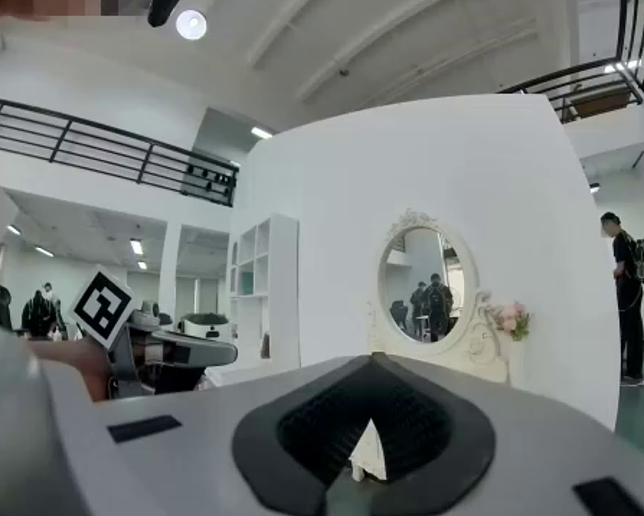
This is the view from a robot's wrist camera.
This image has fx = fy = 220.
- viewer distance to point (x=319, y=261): 159.6 centimeters
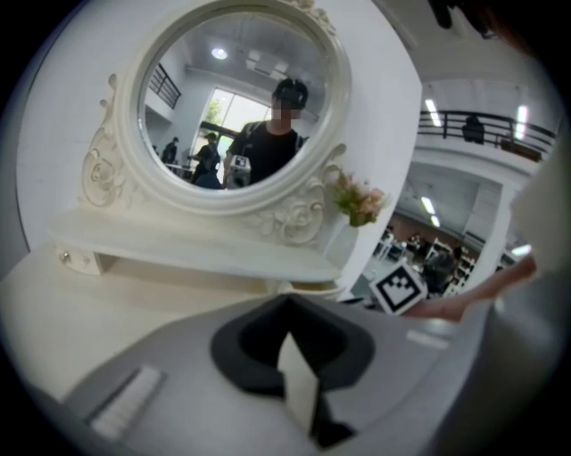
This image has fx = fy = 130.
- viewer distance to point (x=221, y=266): 22.1 centimeters
